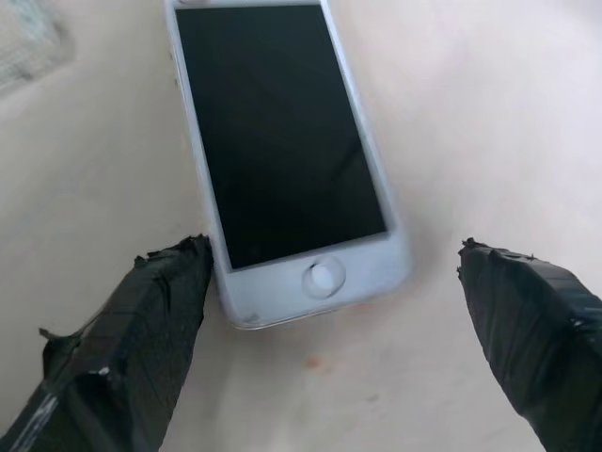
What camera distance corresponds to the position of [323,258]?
0.333ft

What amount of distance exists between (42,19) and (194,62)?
0.161ft

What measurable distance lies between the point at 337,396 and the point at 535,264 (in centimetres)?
5.9

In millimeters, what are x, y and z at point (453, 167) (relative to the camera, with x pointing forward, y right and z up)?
(127, 53, 20)

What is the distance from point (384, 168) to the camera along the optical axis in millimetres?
118

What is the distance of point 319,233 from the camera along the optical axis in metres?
0.103

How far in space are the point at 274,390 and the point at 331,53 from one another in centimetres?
10.5

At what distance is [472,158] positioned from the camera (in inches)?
5.10

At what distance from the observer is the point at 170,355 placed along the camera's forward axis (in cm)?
7.2

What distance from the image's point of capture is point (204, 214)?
3.95 inches

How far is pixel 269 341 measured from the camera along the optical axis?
9.9 centimetres

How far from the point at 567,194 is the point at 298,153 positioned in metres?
0.100

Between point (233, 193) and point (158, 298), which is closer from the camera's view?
point (158, 298)

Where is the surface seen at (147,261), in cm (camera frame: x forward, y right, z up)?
(7.8, -3.1, -0.7)

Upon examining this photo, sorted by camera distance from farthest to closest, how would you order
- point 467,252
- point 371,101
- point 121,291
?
point 371,101, point 467,252, point 121,291

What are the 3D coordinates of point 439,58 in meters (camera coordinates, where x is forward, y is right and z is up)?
(0.140, 0.054, 0.064)

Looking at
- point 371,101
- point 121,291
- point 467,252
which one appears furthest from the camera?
point 371,101

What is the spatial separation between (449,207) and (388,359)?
2.06 inches

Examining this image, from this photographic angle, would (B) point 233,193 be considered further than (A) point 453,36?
No

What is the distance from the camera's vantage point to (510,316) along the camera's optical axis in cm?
7.5

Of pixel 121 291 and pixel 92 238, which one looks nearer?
pixel 121 291

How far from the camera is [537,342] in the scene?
0.067 meters

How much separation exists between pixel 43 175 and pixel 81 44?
0.140 ft
